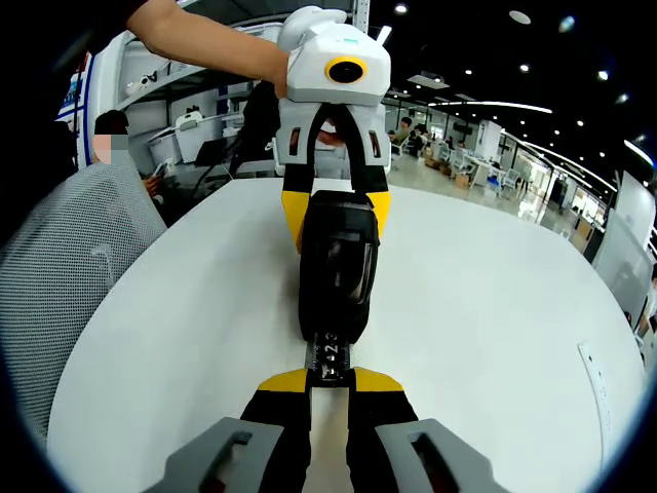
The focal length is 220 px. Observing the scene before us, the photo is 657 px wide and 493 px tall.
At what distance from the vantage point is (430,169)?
4.107 meters

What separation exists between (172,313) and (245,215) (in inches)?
7.47

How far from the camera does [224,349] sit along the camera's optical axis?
12.9 centimetres

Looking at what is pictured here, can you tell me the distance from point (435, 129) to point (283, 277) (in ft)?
20.058

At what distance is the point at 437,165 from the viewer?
4.125 metres

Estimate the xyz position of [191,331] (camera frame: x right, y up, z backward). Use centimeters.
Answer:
(-10.6, -5.2, -13.5)

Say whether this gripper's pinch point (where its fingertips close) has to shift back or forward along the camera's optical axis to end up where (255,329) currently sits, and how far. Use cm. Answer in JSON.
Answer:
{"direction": "forward", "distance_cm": 2.1}

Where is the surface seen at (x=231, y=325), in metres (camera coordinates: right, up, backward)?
(-0.075, -0.046, -0.146)

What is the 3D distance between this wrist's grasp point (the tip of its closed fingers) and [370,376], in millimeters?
40

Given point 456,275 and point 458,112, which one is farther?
point 458,112

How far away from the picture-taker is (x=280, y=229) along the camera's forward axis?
26.8cm

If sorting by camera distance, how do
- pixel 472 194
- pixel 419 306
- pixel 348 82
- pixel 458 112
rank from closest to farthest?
pixel 348 82 < pixel 419 306 < pixel 472 194 < pixel 458 112

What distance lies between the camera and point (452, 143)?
4.355m

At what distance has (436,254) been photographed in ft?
0.811

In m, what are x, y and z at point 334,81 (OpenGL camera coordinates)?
(0.002, 0.127, -0.113)

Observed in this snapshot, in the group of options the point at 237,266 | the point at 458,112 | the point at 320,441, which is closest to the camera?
the point at 320,441

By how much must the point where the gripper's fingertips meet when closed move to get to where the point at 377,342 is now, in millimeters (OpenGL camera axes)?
(29, 5, -20)

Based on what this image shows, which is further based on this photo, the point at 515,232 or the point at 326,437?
the point at 515,232

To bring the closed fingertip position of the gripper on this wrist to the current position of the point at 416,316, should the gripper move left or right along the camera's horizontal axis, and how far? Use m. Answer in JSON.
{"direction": "right", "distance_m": 0.067}

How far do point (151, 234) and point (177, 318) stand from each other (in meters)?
0.197

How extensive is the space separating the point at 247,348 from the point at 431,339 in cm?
13.6

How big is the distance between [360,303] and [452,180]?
15.356 ft

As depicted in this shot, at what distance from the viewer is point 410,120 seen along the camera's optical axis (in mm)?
4331

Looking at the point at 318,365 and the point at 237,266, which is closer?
the point at 318,365

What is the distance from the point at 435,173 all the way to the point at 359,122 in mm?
4777

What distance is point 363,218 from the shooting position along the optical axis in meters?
0.115

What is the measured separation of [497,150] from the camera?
3616 mm
